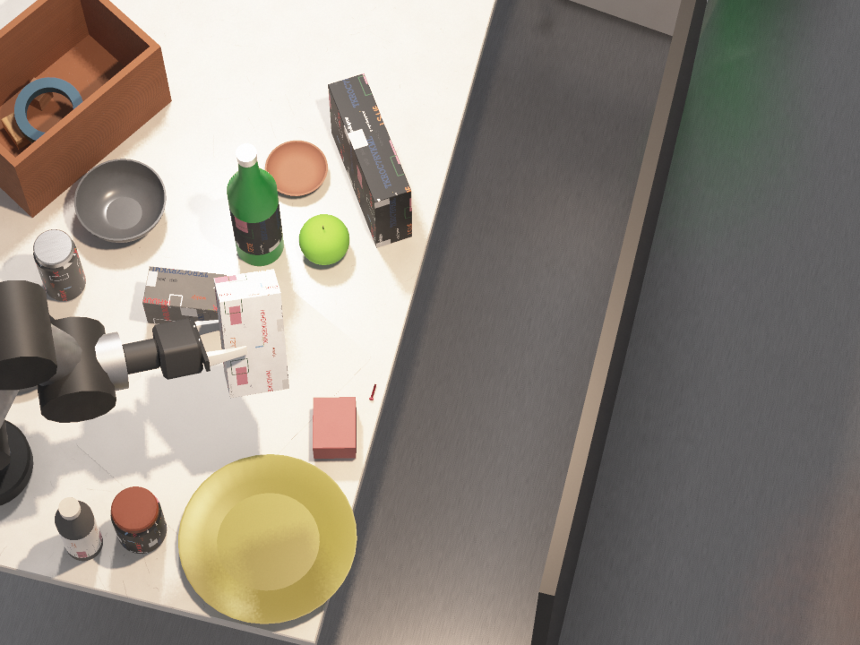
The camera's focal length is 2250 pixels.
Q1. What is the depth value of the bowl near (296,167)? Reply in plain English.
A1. The scene depth at the bowl near (296,167) is 360 centimetres.

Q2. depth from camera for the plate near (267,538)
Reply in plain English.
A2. Seen from the camera, the plate near (267,538) lies at a depth of 334 centimetres.

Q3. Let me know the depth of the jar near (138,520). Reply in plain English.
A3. The distance between the lens and the jar near (138,520) is 325 centimetres.

